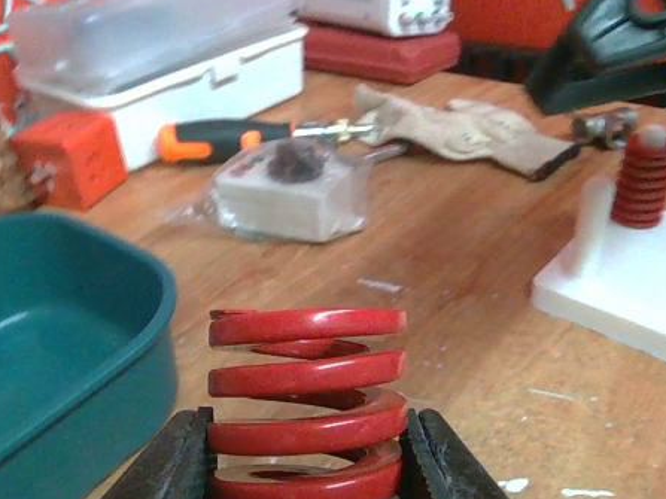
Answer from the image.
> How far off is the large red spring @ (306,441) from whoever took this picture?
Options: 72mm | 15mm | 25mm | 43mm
72mm
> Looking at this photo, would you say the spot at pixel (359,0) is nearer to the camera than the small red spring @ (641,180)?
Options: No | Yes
No
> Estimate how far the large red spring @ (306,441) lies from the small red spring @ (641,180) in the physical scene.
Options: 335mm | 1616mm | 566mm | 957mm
335mm
